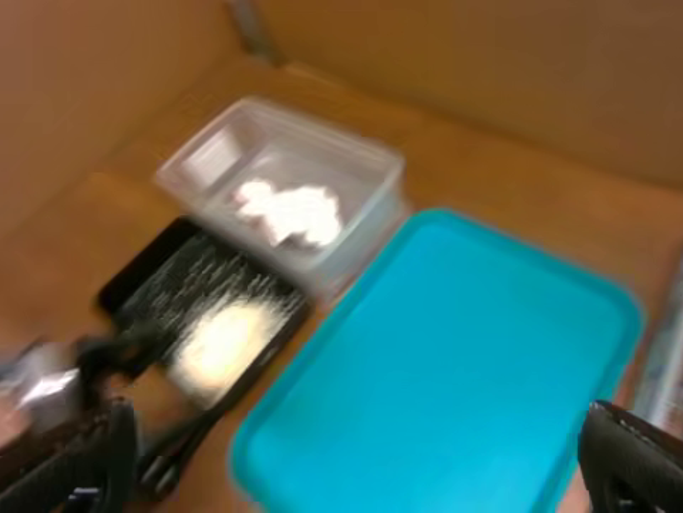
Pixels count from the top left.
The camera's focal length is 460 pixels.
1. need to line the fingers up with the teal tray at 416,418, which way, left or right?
right
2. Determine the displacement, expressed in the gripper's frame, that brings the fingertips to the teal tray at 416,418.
61 mm to the right / 295 mm down / 307 mm forward
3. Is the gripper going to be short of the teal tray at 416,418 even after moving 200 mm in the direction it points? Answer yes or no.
yes
